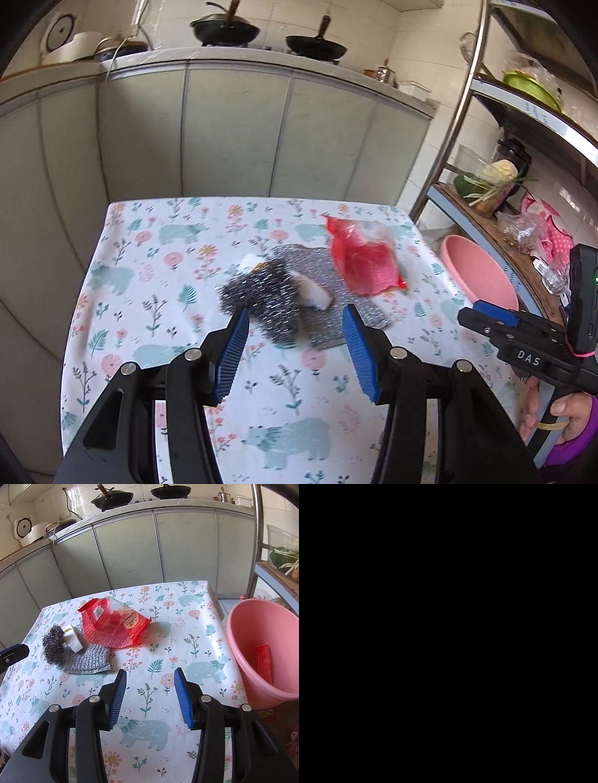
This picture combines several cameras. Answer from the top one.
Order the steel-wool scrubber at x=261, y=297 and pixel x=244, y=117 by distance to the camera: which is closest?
steel-wool scrubber at x=261, y=297
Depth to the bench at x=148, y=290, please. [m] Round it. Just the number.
0.19
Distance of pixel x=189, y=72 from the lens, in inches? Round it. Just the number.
22
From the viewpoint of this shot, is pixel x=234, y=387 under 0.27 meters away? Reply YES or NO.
YES
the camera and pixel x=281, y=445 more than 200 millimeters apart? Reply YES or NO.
NO
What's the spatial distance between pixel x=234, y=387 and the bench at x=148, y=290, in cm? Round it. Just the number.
13
